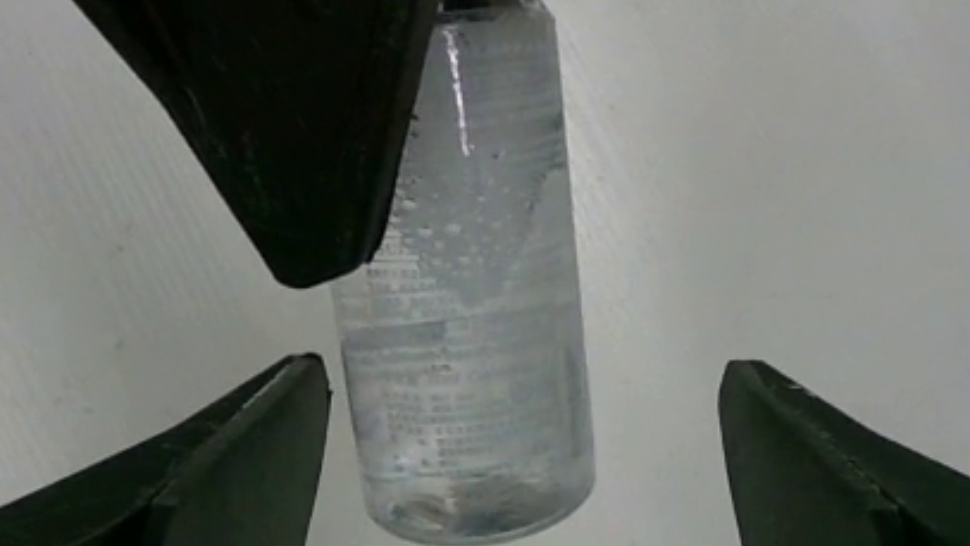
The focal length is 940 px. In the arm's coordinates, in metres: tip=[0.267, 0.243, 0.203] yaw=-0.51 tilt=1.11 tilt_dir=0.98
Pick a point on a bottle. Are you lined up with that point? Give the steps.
Bottle: pixel (461, 323)
Spot straight below the gripper: (518, 377)
Error right in the image ≈ -0.011 m
Error up in the image ≈ 0.004 m
Image right, in the arm's axes = (cos(yaw), sin(yaw)) = (cos(-0.51), sin(-0.51)) = (0.873, -0.488)
Image up, in the arm's axes = (-sin(yaw), cos(yaw)) = (0.488, 0.873)
Move = error right × image right + error up × image up = -0.011 × (0.873, -0.488) + 0.004 × (0.488, 0.873) = (-0.008, 0.009) m
Goal = tip + move = (0.267, 0.243) + (-0.008, 0.009) = (0.259, 0.252) m
Length of the move = √((-0.008)² + 0.009²) = 0.012 m
Lined up (within 0.02 m)? 0.012 < 0.02, so yes
